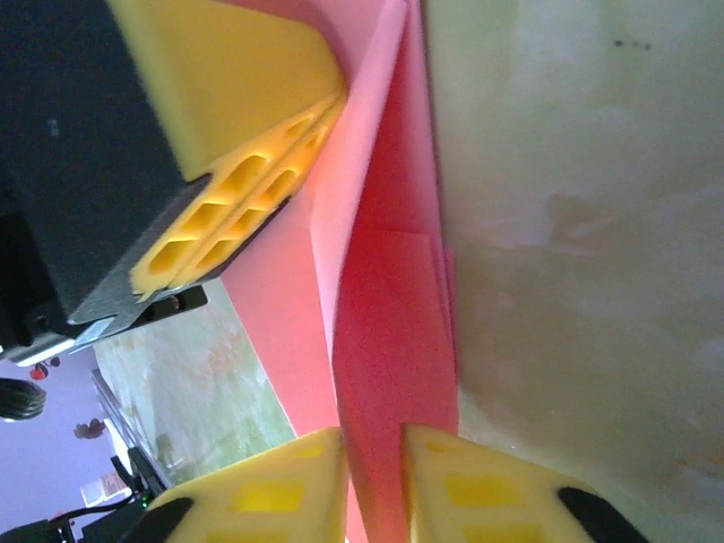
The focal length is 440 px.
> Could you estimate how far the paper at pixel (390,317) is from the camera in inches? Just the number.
3.8
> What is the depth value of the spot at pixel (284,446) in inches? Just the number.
3.2
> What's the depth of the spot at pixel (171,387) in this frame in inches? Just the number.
11.3
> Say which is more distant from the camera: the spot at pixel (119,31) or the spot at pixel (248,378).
spot at pixel (248,378)
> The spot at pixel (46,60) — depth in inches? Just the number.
2.8
